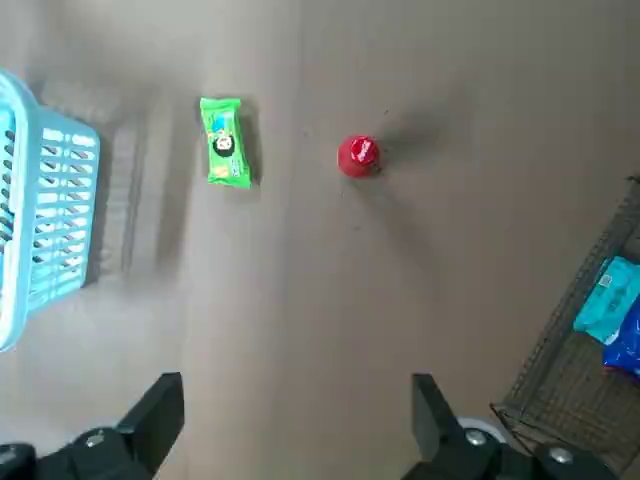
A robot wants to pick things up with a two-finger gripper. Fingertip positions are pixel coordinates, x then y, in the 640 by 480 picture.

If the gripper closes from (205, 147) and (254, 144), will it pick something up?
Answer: Yes

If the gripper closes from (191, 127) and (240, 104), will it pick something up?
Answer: No

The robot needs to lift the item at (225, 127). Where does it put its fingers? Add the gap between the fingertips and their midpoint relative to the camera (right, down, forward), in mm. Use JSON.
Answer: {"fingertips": [[206, 146], [252, 142]], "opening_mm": 67, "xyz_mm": [-132, -139, 555]}

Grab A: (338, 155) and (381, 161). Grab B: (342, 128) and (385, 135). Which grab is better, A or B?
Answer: A

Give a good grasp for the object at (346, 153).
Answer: [[335, 151], [385, 152]]

